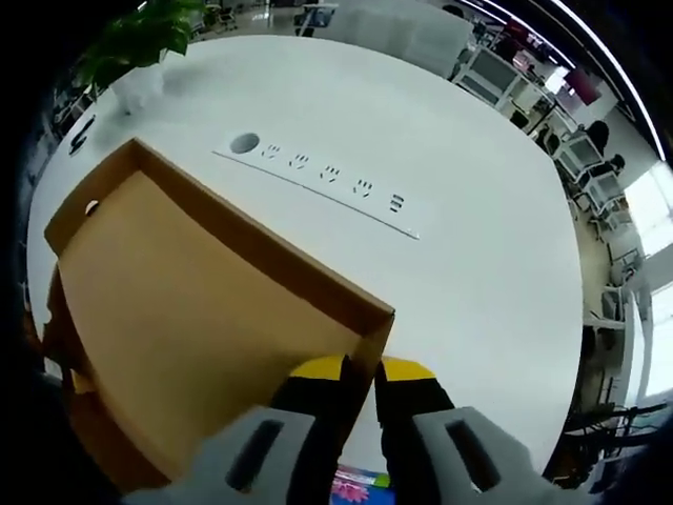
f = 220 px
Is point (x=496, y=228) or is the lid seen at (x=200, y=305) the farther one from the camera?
Farther: point (x=496, y=228)
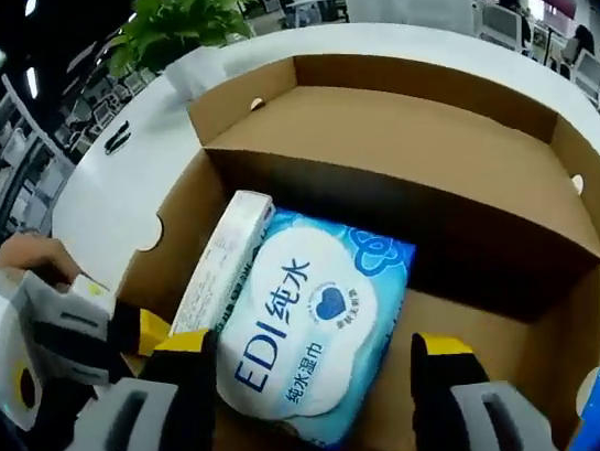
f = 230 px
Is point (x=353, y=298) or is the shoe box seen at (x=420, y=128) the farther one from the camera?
Farther: the shoe box seen at (x=420, y=128)
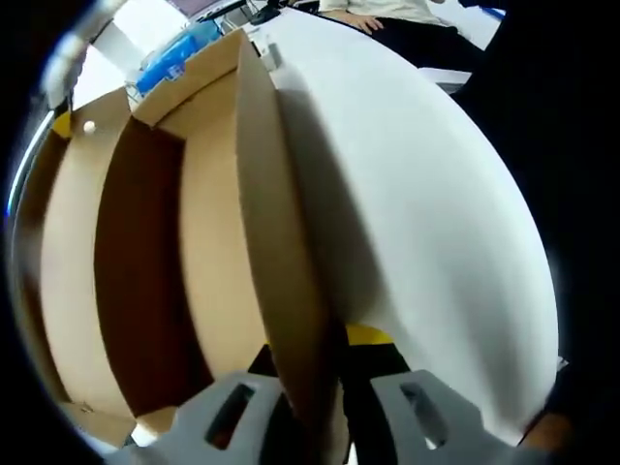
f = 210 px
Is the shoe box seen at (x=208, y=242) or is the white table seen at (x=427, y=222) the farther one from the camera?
Farther: the shoe box
